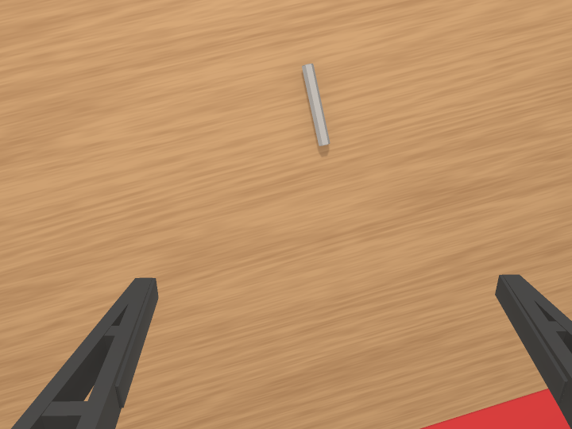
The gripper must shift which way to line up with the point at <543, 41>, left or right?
right
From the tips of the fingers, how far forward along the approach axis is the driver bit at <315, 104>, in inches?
approximately 6.3 inches
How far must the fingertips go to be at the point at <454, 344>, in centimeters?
approximately 20.7 centimeters
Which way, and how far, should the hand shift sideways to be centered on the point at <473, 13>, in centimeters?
right: 8.7 centimeters
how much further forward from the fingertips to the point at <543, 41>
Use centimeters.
approximately 19.1 centimeters
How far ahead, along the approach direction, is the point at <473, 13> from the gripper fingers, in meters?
approximately 0.190 meters
